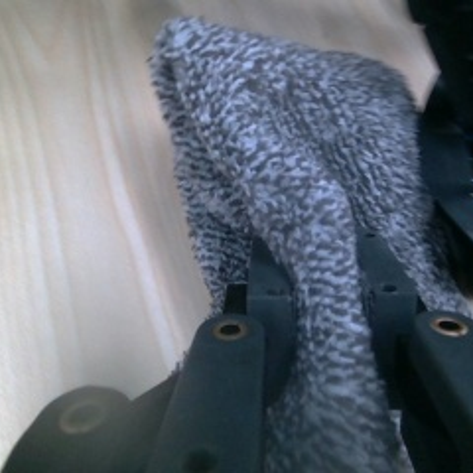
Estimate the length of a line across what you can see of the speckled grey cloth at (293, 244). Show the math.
Physical span ≈ 5.9 cm
Edge pixels: (201, 269), (431, 208)
Span in the image = √((431 - 201)² + (269 - 208)²) = 238 px
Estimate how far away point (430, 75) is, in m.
0.168
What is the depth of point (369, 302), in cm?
7.8
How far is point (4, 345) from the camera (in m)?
0.118
